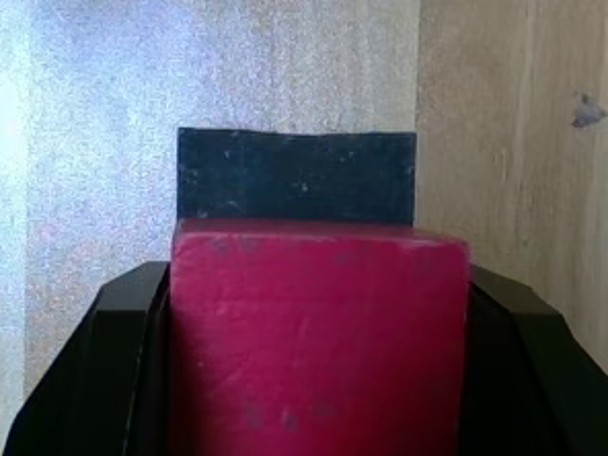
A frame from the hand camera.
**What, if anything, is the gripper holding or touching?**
It is holding a red block between its black fingers.

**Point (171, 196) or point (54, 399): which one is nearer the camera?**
point (54, 399)

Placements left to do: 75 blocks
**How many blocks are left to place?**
75 blocks

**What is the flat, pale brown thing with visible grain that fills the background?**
A wooden surface

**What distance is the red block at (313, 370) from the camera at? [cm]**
11.6 centimeters

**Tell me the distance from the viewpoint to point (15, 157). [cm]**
17.3 centimeters

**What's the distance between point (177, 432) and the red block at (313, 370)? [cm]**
2.1 centimeters

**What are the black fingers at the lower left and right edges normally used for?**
Gripping objects

